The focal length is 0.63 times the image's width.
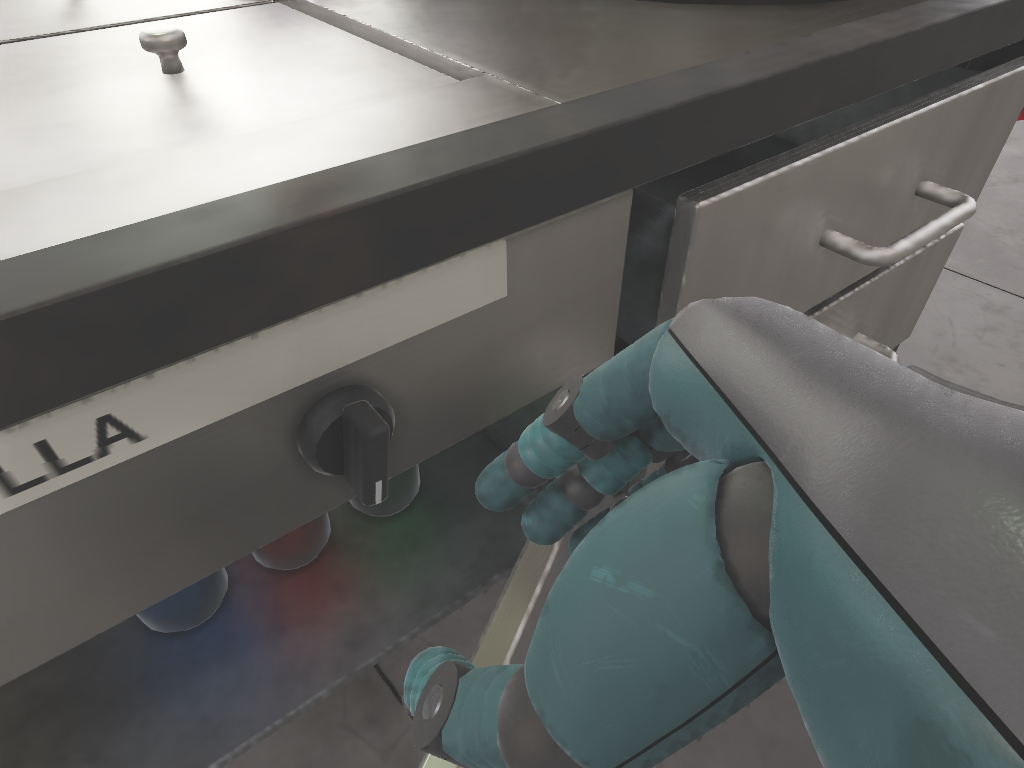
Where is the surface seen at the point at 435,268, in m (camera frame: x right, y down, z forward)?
(-0.032, -0.048, 0.269)

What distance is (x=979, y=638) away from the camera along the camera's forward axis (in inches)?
1.99

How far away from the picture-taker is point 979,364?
168.3 cm

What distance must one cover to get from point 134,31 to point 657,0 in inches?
14.35

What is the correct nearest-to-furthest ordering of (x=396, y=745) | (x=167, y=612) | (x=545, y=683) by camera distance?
(x=545, y=683)
(x=167, y=612)
(x=396, y=745)

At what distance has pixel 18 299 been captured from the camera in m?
0.185

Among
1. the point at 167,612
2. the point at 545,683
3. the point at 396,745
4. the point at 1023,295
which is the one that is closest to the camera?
the point at 545,683

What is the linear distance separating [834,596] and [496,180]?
0.227 metres

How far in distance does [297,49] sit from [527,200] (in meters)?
0.235

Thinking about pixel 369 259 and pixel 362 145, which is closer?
pixel 369 259

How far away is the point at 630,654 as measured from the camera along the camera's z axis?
0.082 metres

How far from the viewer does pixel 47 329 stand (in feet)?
0.619

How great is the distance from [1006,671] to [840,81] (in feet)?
1.349

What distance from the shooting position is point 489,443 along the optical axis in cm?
58.2

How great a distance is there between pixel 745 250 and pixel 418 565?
1.039ft

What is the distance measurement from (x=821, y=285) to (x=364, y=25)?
0.361 m

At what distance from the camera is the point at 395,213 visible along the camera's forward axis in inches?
9.45

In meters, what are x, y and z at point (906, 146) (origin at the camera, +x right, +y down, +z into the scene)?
(0.260, -0.156, 0.429)

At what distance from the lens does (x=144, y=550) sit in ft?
0.837

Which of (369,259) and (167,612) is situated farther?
(167,612)

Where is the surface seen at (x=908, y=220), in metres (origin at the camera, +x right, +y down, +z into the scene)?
(0.305, -0.126, 0.501)

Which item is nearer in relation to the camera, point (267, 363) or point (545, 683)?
point (545, 683)

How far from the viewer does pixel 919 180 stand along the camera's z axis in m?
0.473
